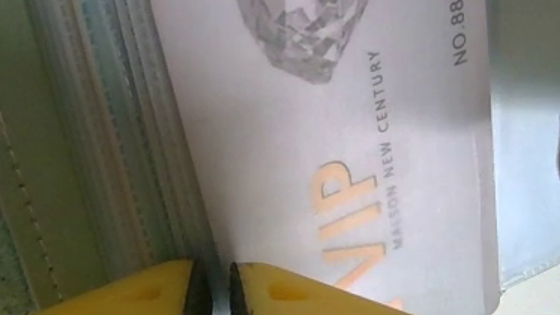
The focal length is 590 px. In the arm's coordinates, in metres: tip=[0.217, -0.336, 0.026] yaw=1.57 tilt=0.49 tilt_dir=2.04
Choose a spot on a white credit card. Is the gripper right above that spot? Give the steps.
White credit card: pixel (322, 119)
Going straight down, the gripper lands at: (217, 288)
Error right in the picture: about 0.016 m
Error up in the picture: about 0.027 m
Picture right, in the arm's axes = (cos(yaw), sin(yaw)) = (cos(1.57), sin(1.57)) = (0.001, 1.000)
Picture up, in the arm's axes = (-sin(yaw), cos(yaw)) = (-1.000, 0.001)
Move = error right * picture right + error up * picture up = 0.016 * (0.001, 1.000) + 0.027 * (-1.000, 0.001) = (-0.027, 0.016) m
Target = tip + move = (0.217, -0.336) + (-0.027, 0.016) = (0.190, -0.320) m
Distance to move = sqrt((-0.027)^2 + 0.016^2) = 0.031 m
Lined up (within 0.02 m)? 0.031 >= 0.02, so no
